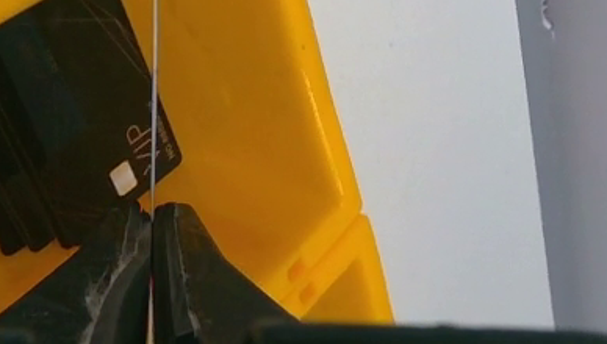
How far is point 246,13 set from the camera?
181 millimetres

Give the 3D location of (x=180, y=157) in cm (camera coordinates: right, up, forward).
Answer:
(-4.5, 0.5, 24.5)

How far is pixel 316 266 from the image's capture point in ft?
0.673

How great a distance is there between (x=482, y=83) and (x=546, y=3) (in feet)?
0.290

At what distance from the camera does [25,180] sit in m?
0.199

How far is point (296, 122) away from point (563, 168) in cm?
40.8

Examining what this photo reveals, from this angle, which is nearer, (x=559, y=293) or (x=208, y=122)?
(x=208, y=122)

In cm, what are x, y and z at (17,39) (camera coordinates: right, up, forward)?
(-8.4, 3.9, 18.6)

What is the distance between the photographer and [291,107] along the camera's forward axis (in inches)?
7.68

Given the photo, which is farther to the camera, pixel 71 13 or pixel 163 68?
pixel 163 68

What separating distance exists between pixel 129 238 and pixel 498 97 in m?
0.392

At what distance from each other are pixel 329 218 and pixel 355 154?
5.88 inches

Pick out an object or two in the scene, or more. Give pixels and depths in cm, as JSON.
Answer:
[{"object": "thin card", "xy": [154, 63], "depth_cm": 22.1}, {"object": "orange tray", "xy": [255, 63], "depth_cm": 19.2}, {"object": "black cards", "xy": [44, 125], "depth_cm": 19.9}]

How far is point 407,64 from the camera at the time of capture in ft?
1.229

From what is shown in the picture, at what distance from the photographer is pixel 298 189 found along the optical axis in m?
0.211

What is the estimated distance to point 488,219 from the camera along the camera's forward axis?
0.488m

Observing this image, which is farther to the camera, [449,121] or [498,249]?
[498,249]

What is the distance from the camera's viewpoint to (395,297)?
0.412 metres
